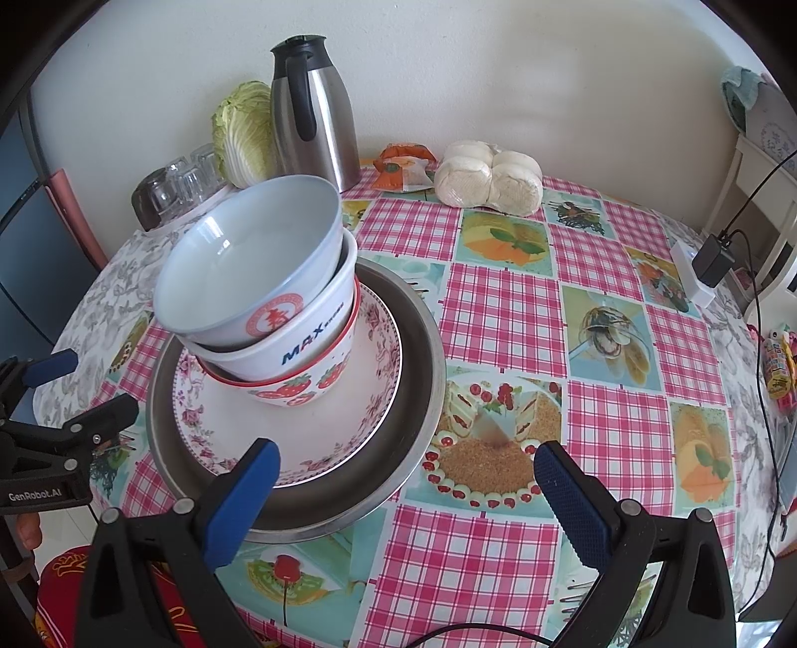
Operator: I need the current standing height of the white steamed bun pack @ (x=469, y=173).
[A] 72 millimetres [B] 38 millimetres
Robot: [A] 72 millimetres
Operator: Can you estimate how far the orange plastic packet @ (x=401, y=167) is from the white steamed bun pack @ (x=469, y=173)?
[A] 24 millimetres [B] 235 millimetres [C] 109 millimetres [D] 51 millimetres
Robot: [C] 109 millimetres
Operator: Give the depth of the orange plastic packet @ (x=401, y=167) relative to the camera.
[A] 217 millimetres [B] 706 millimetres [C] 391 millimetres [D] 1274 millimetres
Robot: [C] 391 millimetres
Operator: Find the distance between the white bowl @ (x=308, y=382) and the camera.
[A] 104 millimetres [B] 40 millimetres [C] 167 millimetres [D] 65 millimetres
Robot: [C] 167 millimetres
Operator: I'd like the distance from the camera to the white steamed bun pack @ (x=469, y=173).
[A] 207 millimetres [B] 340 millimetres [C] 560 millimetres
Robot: [B] 340 millimetres
